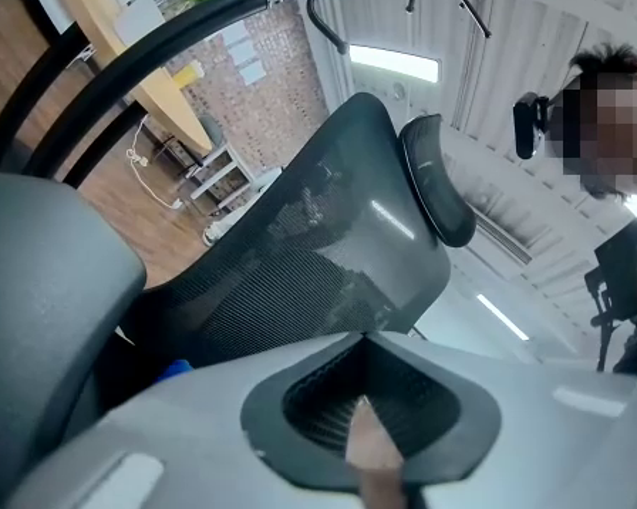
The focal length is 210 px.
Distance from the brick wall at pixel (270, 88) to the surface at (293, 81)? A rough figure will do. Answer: 0.4 m
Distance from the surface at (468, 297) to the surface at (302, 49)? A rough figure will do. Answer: 5.0 m
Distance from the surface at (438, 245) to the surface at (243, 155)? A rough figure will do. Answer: 3.1 m
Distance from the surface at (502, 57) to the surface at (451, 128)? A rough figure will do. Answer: 1.0 m
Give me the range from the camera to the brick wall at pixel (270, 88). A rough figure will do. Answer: 2.4 m
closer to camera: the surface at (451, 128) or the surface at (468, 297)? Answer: the surface at (451, 128)
